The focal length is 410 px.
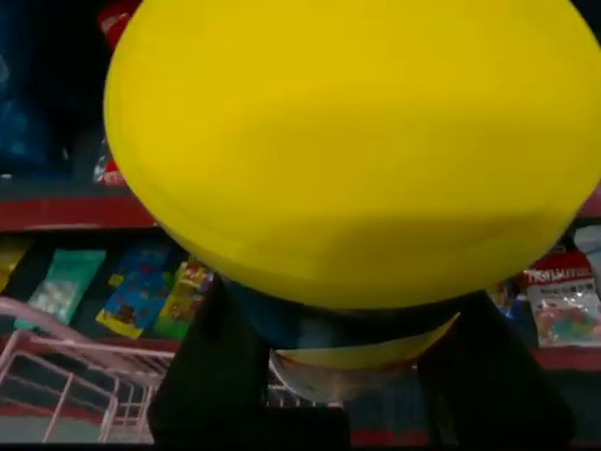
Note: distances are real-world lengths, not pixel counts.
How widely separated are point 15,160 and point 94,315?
17.09 inches

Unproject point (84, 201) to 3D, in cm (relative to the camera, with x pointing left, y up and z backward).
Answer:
(26.0, 2.9, -48.8)

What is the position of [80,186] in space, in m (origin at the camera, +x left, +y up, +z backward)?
(0.274, 0.049, -0.505)

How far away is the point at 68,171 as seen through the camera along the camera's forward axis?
1.738 feet

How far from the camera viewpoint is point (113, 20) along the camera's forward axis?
0.515 meters

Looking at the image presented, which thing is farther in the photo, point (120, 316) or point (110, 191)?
point (120, 316)

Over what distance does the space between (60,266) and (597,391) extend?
128.8 centimetres

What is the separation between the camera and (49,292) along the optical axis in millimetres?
872

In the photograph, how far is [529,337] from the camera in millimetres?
691

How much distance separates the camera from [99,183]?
501 mm

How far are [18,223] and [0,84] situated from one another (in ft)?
0.565

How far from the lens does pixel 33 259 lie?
982 millimetres

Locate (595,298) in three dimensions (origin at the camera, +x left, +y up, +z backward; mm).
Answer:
(-516, -129, -690)

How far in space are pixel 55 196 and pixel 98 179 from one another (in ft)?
0.188

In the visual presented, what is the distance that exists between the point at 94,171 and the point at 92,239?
541mm

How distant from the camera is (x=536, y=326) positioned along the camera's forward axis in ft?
2.309

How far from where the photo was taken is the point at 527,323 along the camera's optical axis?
711mm

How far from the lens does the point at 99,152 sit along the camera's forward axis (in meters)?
0.529

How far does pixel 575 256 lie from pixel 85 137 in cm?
84.5
